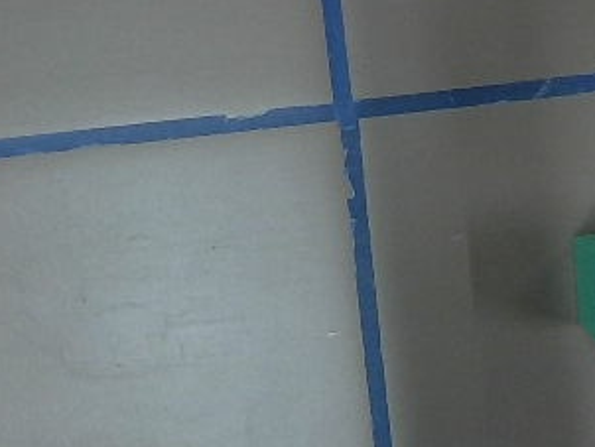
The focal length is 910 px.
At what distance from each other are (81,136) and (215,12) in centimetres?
9.7

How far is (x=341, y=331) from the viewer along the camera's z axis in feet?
1.63

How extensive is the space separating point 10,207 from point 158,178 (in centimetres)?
8.1

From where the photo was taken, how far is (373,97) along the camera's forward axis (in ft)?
1.56

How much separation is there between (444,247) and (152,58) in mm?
184

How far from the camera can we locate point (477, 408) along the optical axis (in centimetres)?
50.1

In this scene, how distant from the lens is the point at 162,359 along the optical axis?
19.84 inches

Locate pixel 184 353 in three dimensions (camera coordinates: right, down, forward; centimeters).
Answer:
(-6.1, 7.1, 50.3)

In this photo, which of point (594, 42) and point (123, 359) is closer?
point (594, 42)

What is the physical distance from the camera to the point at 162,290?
0.50 meters

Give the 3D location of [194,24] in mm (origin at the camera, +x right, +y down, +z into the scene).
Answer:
(-54, -104, 472)

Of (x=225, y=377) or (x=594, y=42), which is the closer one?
(x=594, y=42)

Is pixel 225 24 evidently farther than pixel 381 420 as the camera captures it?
No

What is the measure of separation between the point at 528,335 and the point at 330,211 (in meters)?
0.13

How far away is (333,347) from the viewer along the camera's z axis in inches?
19.63

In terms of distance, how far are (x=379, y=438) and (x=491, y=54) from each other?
0.22 metres

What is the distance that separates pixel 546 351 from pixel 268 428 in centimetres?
15.7

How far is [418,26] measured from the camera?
467mm

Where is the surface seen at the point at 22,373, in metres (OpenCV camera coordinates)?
(-0.150, 0.082, 0.509)

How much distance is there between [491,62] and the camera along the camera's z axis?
1.535 feet

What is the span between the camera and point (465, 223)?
48.3 cm
